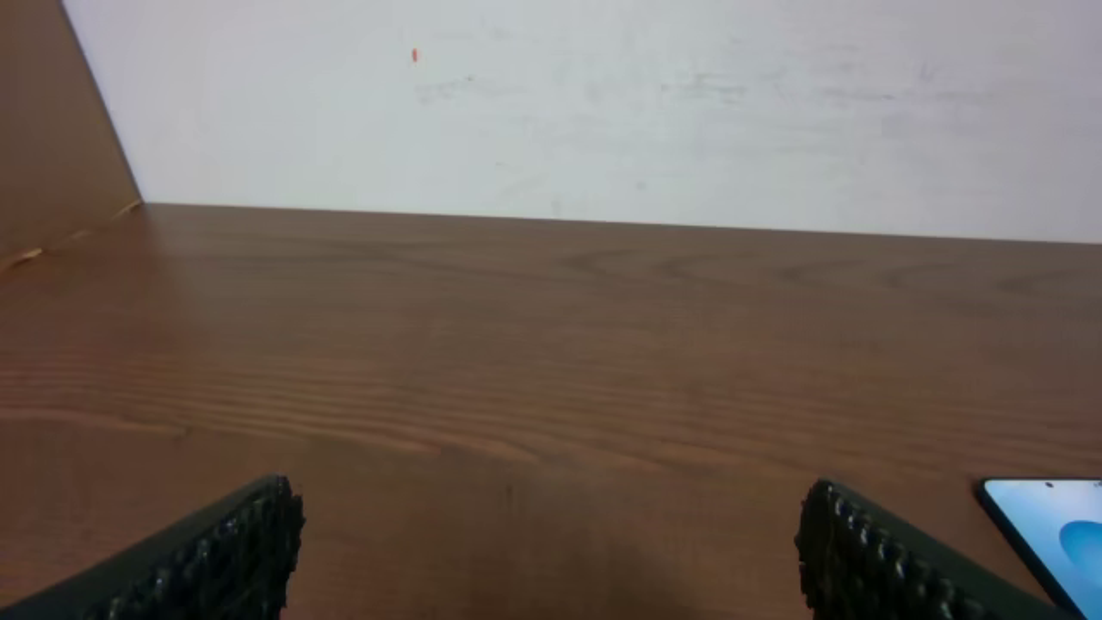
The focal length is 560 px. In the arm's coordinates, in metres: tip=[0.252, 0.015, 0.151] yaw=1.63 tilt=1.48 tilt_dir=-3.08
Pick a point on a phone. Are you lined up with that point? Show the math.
Phone: pixel (1046, 510)
Spot straight below the gripper: below the image
Offset right in the image ≈ 0.253 m
Offset up in the image ≈ 0.126 m
Image right, in the arm's axes = (cos(yaw), sin(yaw)) = (cos(1.63), sin(1.63)) = (-0.059, 0.998)
Image up, in the arm's axes = (-sin(yaw), cos(yaw)) = (-0.998, -0.059)
Move = offset right · image right + offset up · image up = 0.253 · (-0.059, 0.998) + 0.126 · (-0.998, -0.059) = (-0.141, 0.245) m
Target = tip + move = (0.252, 0.015) + (-0.141, 0.245) = (0.111, 0.260) m
Distance to move = √((-0.141)² + 0.245²) = 0.283 m
Lined up (within 0.02 m)? 0.283 ≥ 0.02, so no
